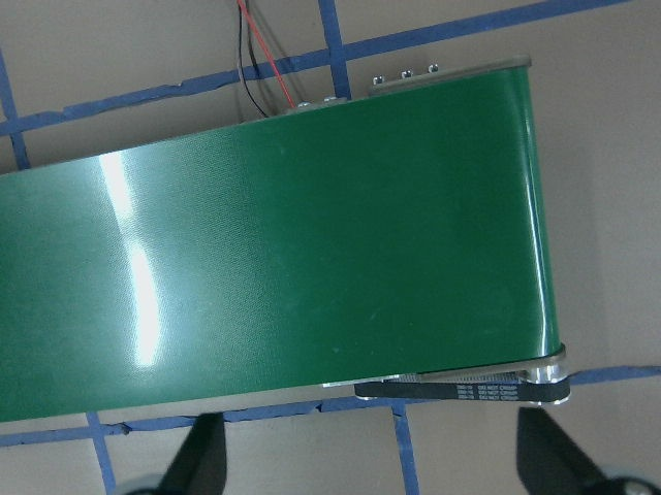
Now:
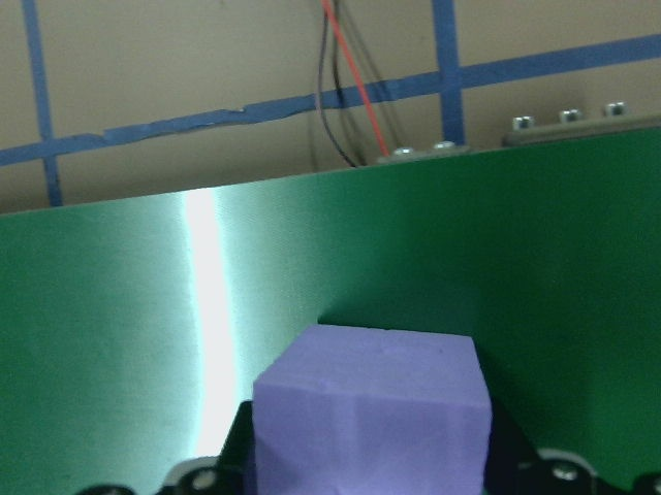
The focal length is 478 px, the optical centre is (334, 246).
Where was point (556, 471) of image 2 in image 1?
on the gripper
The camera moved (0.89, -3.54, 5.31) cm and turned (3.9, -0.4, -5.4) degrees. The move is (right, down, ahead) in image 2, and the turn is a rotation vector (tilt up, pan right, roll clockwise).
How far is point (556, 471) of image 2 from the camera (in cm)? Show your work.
In image 1: it moves with the camera, so can't triangulate
Depth by eye ≈ 10.8 cm
